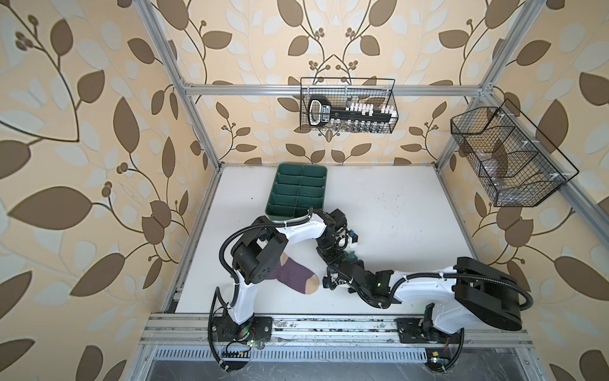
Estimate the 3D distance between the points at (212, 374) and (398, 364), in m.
0.548
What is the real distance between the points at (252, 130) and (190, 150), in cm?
28.8
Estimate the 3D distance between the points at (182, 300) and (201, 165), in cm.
61.2
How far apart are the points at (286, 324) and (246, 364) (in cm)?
15.1
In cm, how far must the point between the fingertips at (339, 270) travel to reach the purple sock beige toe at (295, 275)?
16.2
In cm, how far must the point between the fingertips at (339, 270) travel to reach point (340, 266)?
2.8
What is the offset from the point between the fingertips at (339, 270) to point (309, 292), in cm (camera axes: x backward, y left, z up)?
3.0, 11.0, -6.6
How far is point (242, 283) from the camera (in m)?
0.544
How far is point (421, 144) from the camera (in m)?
1.165
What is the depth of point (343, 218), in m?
0.788
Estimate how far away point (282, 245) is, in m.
0.499
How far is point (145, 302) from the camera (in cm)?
74.7
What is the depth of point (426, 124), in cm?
107.3
